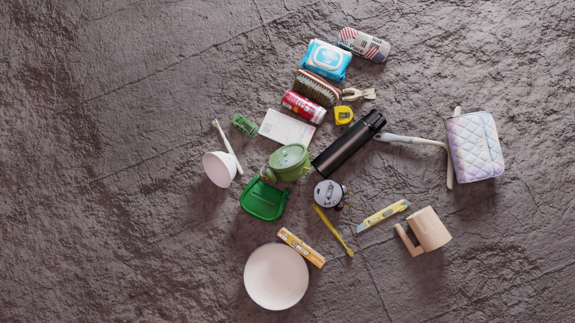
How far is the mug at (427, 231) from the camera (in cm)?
115.5
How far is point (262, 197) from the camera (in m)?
1.17
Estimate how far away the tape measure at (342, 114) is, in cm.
122.7
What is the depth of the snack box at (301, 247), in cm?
117.5
